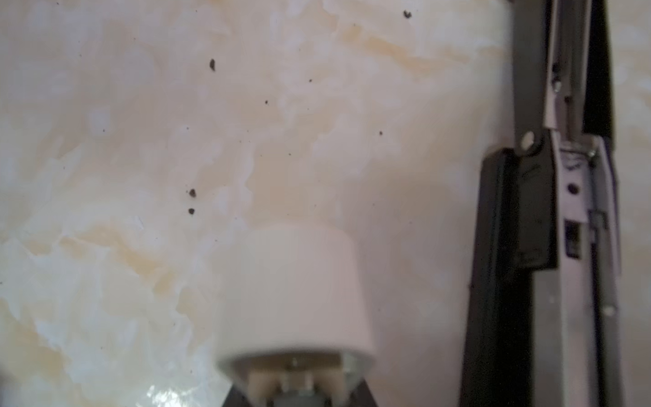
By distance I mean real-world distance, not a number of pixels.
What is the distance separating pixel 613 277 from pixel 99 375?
181 millimetres

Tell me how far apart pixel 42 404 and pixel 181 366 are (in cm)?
6.0

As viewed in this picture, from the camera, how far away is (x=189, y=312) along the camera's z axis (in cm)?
12.1

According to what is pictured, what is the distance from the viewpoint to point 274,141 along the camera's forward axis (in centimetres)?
14.0

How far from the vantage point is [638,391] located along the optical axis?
4.50 inches

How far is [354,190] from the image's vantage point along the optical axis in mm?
134

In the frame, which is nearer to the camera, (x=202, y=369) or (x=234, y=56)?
(x=202, y=369)

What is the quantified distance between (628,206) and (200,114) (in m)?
0.18

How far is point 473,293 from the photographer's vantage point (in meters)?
0.12

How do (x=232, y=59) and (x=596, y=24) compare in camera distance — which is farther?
(x=232, y=59)

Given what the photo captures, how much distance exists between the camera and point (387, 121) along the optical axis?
0.14 metres

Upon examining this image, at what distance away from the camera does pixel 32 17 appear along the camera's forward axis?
16.3 cm

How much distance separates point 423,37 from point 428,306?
0.12m

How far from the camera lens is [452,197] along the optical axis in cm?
13.3

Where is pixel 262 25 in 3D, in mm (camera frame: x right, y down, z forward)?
(-34, -86, 158)

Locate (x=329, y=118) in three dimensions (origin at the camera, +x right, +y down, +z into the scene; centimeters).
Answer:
(0.1, -3.6, 14.3)

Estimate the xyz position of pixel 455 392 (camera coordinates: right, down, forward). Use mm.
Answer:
(46, 64, 114)

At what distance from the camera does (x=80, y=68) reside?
15.3 centimetres

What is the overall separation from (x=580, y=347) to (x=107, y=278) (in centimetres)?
17.0

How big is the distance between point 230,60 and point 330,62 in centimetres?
5.1

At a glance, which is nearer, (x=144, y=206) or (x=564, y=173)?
(x=564, y=173)
